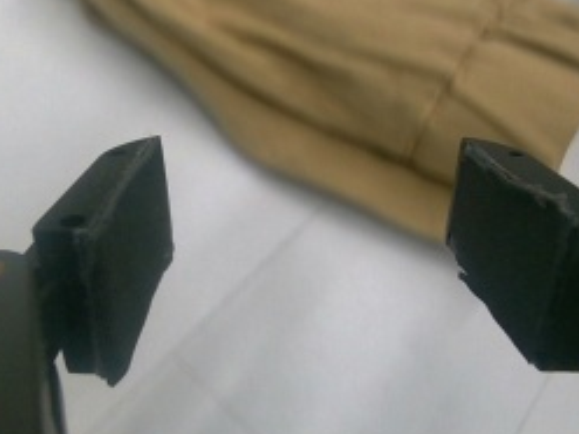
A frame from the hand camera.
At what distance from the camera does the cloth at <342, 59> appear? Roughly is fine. approximately 17 centimeters
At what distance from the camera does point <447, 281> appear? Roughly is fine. approximately 18 centimeters
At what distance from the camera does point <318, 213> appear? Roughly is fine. approximately 18 centimeters
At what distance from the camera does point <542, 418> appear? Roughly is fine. approximately 16 centimeters
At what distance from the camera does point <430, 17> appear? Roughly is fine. approximately 18 centimeters
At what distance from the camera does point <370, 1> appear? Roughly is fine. approximately 18 centimeters
